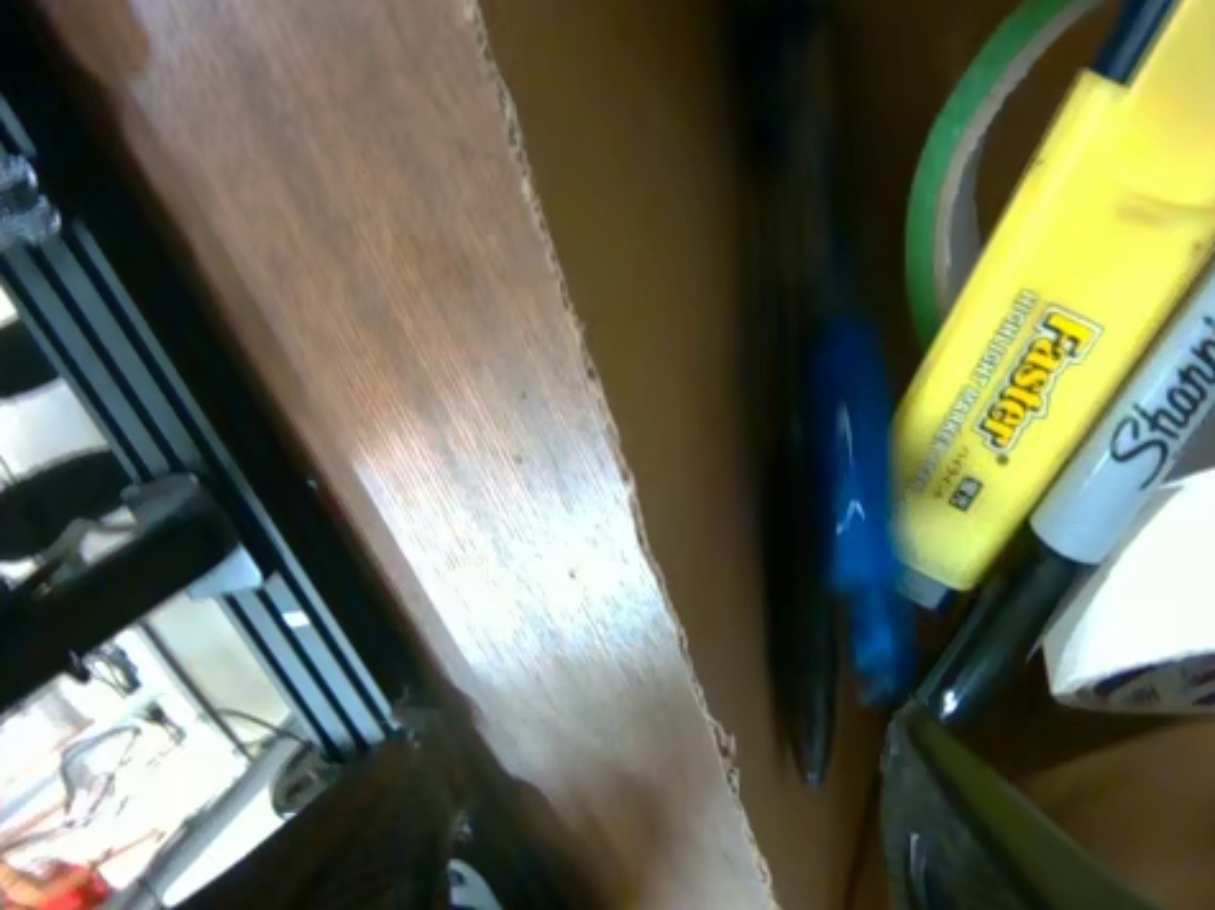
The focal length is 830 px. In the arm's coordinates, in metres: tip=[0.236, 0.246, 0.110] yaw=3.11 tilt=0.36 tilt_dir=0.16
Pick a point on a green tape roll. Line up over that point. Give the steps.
Green tape roll: pixel (945, 236)
Where the gripper would land: (767, 550)
Error right in the image ≈ 0.018 m
Error up in the image ≈ 0.046 m
Image right, in the arm's axes = (cos(yaw), sin(yaw)) = (cos(3.11), sin(3.11)) = (-1.000, 0.032)
Image up, in the arm's axes = (-sin(yaw), cos(yaw)) = (-0.032, -1.000)
Move = error right × image right + error up × image up = 0.018 × (-1.000, 0.032) + 0.046 × (-0.032, -1.000) = (-0.019, -0.045) m
Goal = tip + move = (0.236, 0.246) + (-0.019, -0.045) = (0.217, 0.201) m
Length of the move = √((-0.019)² + (-0.045)²) = 0.049 m
Lined up before the move (within 0.02 m)? 0.049 ≥ 0.02, so no
